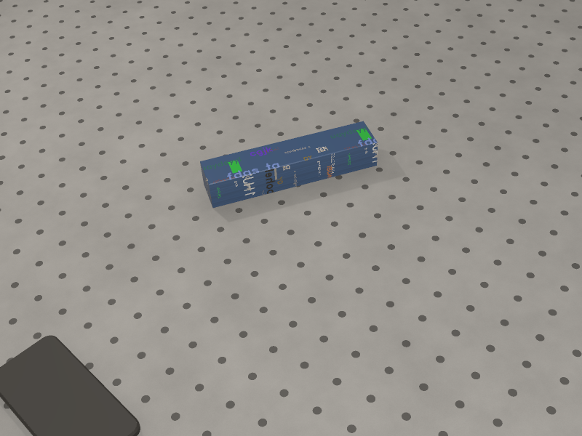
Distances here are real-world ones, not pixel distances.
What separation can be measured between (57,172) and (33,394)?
30.7 cm

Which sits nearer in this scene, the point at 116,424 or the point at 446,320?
the point at 116,424

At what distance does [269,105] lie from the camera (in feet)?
3.132

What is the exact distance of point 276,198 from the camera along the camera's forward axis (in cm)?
83.1

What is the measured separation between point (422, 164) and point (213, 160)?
234 millimetres

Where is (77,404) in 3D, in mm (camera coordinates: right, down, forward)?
(-181, 158, 648)

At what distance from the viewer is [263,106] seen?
3.127ft

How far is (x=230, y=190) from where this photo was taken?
0.815 m

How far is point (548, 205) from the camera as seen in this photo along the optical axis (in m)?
0.803

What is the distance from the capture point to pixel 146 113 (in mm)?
954

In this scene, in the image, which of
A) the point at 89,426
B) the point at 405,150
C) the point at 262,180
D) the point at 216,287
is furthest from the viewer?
the point at 405,150

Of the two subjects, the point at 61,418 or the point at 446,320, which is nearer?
the point at 61,418

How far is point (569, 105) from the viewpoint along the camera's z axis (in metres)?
0.923

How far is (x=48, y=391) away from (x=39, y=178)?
11.88 inches

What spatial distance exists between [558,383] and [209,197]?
0.396m

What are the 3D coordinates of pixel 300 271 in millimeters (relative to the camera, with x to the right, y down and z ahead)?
(10, 53, 754)

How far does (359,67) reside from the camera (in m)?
1.004
